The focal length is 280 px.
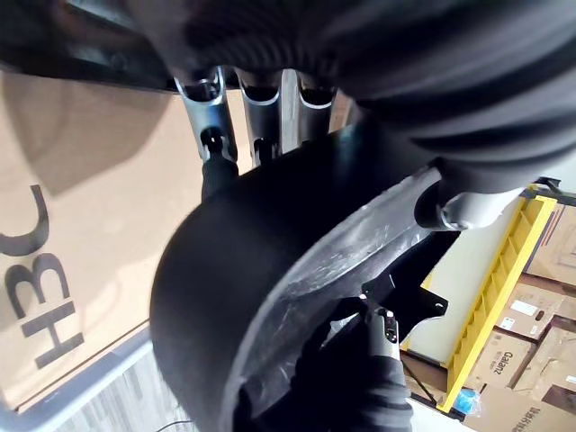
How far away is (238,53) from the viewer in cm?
7.7

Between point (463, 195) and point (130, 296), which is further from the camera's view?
point (130, 296)

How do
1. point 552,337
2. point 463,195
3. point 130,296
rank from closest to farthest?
point 463,195
point 130,296
point 552,337

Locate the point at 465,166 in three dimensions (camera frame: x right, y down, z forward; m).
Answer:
(0.045, -0.017, 0.073)

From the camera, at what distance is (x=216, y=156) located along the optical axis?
0.12 meters

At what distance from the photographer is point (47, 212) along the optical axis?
0.21 m

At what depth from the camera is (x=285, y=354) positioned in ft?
0.61

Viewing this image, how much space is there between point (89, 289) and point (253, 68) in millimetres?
254

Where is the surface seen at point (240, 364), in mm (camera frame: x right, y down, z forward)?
(-14, 35, 74)

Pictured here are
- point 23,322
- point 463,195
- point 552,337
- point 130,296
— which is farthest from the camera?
point 552,337

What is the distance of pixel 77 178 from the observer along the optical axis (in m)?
0.22

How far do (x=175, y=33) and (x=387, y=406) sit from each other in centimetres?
19.2

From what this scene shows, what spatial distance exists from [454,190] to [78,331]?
1.005 ft

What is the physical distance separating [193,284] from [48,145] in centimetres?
20.0

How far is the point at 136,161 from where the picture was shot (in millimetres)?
259

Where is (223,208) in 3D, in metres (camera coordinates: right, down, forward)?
(-0.023, -0.008, 0.090)

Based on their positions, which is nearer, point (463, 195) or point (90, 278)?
point (463, 195)

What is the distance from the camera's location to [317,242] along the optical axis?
7.5cm

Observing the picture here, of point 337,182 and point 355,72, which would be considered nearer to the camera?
point 355,72

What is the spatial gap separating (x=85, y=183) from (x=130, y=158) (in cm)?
4.3

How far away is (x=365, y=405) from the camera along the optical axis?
161 millimetres

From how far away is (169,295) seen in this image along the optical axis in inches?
3.63

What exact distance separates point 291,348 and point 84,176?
0.21 meters
